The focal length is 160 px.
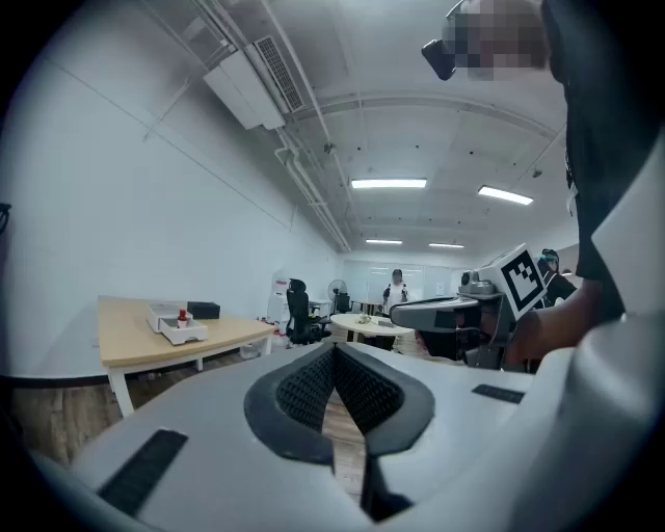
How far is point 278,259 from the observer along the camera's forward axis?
2653 mm

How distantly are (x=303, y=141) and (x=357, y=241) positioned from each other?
443.4 centimetres

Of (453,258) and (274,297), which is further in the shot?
(453,258)

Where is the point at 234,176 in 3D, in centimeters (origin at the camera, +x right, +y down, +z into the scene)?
(-122.2, -109.2, 158.9)

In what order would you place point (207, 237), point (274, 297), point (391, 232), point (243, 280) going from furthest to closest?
point (391, 232)
point (274, 297)
point (243, 280)
point (207, 237)

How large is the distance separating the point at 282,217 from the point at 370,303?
3.936 m

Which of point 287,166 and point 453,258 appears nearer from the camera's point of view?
point 287,166

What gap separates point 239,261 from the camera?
72.47 inches

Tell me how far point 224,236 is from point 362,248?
495.8 cm

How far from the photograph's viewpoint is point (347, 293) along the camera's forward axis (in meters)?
5.699

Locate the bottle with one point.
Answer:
(182, 315)

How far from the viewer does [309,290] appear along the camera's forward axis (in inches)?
150.82

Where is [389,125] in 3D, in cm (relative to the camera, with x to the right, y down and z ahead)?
(85.6, -216.0, 187.2)

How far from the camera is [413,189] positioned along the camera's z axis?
333.6 centimetres

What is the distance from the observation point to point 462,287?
0.606ft

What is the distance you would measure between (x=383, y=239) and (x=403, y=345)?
3637mm

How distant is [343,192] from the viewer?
3.922 metres

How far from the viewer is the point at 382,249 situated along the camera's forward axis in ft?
18.918
